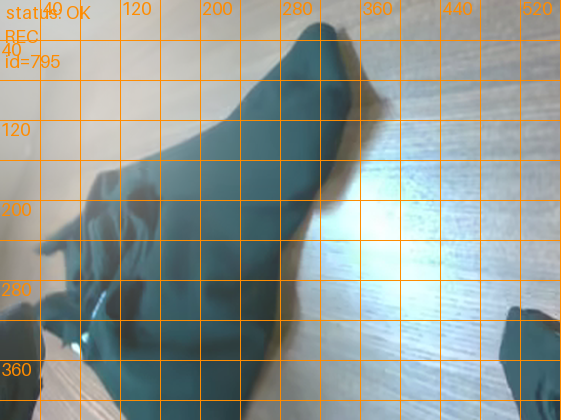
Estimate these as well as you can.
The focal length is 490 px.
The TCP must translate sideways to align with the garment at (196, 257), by 2.9 inches left.
